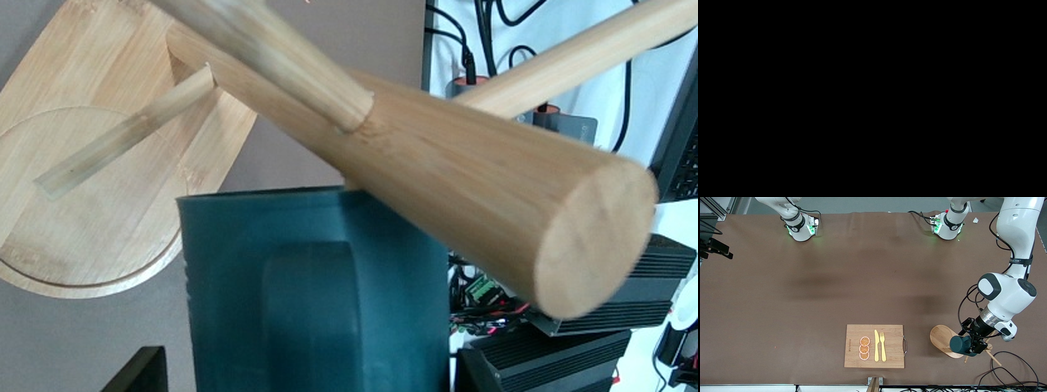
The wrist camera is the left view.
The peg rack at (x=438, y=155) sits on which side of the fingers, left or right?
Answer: Right
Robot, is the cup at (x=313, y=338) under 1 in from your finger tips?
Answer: No
